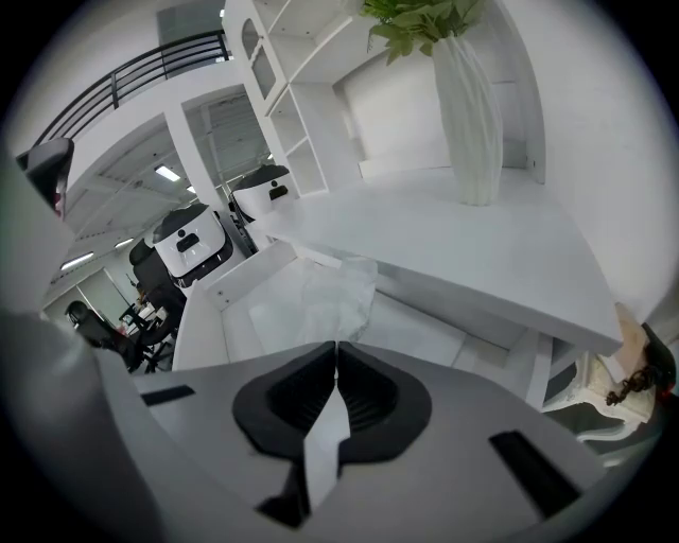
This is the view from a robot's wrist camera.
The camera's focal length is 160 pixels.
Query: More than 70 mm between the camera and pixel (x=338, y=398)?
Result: yes
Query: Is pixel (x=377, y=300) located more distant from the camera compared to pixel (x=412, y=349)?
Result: yes
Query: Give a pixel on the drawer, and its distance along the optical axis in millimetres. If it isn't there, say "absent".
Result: (x=206, y=314), 289 mm
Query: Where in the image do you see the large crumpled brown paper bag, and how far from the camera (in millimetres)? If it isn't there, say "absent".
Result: absent
